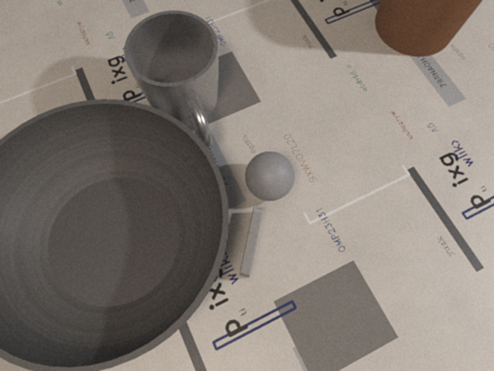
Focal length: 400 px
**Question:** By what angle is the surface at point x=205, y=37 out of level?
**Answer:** 87 deg.

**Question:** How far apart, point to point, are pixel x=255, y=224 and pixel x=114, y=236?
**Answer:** 12.1 cm.

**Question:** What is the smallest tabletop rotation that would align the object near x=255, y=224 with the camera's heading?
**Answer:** 12 deg.

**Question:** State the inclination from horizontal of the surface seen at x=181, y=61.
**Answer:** 84 deg.

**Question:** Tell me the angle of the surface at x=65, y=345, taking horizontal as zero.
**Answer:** 53 deg.

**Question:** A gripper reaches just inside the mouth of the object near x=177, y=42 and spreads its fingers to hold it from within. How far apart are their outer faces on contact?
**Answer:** 7.0 cm.

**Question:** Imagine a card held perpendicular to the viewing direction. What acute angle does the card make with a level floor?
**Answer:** 21 deg.

